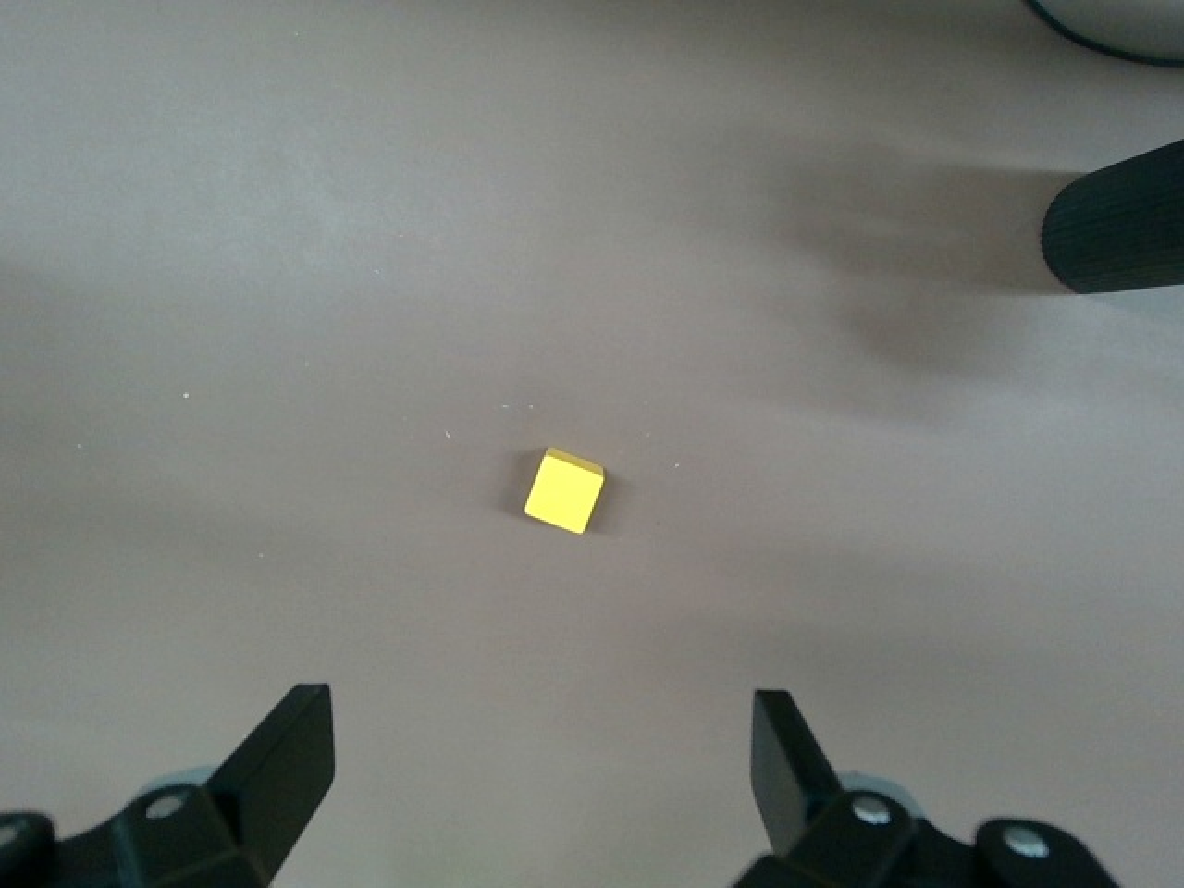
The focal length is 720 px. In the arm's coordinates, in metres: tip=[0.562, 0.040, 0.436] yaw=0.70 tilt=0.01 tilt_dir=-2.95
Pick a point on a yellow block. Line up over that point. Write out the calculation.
Yellow block: pixel (568, 481)
Going straight down, the gripper lands at: (581, 466)
Error right in the picture: about -0.009 m
Error up in the picture: about -0.011 m
Picture right, in the arm's axes = (cos(yaw), sin(yaw)) = (cos(0.70), sin(0.70)) = (0.765, 0.644)
Picture up, in the arm's axes = (-sin(yaw), cos(yaw)) = (-0.644, 0.765)
Move = error right * picture right + error up * picture up = -0.009 * (0.765, 0.644) + (-0.011) * (-0.644, 0.765) = (0.000, -0.014) m
Goal = tip + move = (0.562, 0.040) + (0.000, -0.014) = (0.562, 0.026) m
Distance to move = sqrt(0.000^2 + (-0.014)^2) = 0.014 m
Lined up to begin with (within 0.02 m)? 0.014 < 0.02, so yes
